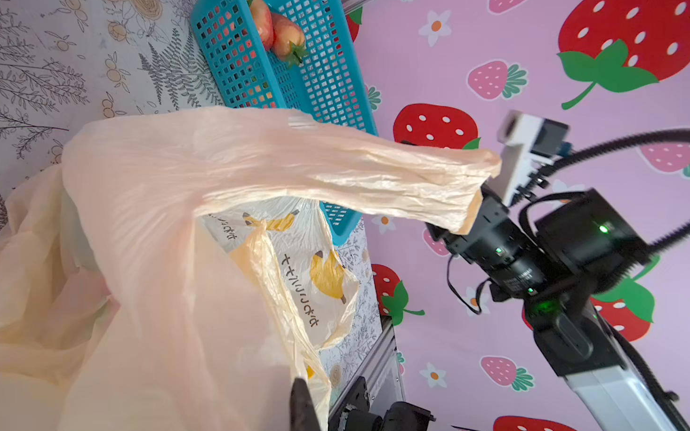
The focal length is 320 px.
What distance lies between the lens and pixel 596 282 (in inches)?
14.05

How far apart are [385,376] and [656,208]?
1.880ft

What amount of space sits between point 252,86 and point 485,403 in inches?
32.45

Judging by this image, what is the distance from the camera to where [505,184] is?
1.113 feet

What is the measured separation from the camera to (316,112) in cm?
58.4

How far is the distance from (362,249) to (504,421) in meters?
0.486

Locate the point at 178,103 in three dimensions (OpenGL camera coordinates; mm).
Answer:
(-192, 120, -334)

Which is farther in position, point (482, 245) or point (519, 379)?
point (519, 379)

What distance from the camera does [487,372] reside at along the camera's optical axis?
30.87 inches

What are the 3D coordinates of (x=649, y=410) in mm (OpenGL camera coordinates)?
(290, -176, -365)

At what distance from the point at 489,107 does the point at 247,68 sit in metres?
0.515

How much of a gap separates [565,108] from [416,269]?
0.407 m

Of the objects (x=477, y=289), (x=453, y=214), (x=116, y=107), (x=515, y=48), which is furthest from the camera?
(x=477, y=289)

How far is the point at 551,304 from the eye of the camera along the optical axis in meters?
0.368

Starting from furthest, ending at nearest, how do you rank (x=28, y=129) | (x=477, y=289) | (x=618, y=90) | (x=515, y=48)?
(x=477, y=289), (x=515, y=48), (x=618, y=90), (x=28, y=129)

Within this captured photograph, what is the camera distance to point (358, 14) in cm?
74.9

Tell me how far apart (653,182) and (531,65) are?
0.260m

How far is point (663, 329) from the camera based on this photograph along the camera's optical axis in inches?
25.26

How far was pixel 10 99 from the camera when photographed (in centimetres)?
19.9

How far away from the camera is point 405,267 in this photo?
81.7cm

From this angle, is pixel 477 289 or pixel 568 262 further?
pixel 477 289

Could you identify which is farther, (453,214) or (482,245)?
(482,245)

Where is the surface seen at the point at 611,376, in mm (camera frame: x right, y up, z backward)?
(257, -148, -364)
